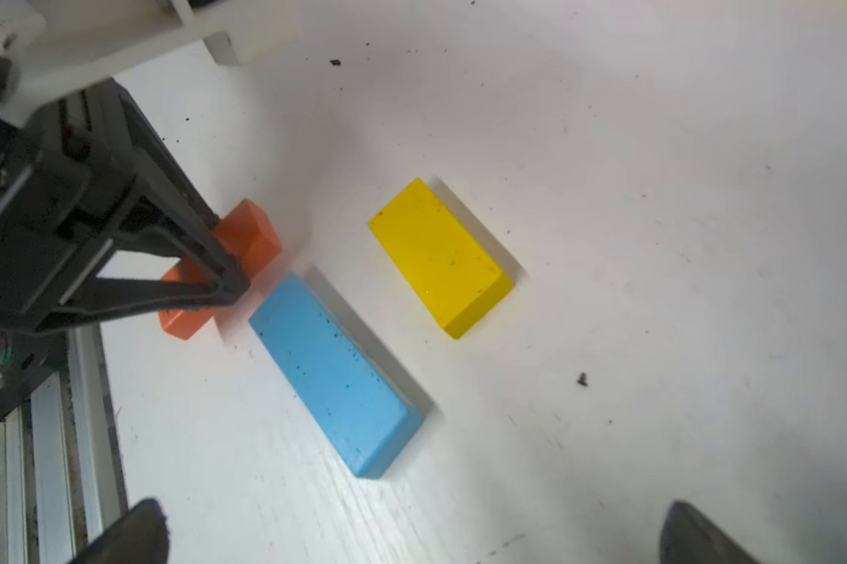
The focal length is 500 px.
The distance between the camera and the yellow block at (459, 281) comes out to 18.3 centimetres.
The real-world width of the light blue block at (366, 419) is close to 2.8 centimetres.
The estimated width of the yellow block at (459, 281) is 2.9 centimetres.
